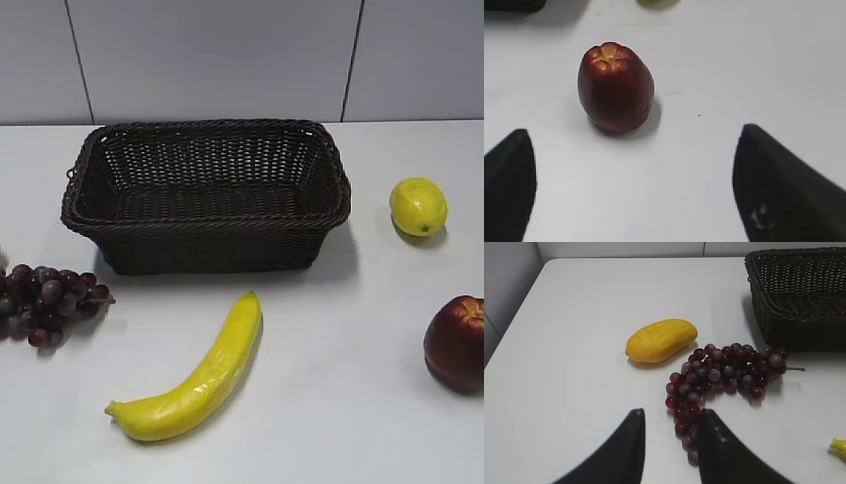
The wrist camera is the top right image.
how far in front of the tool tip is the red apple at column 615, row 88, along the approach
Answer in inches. 8.1 in ahead.
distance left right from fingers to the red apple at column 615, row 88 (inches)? Should be 0.6 in left.
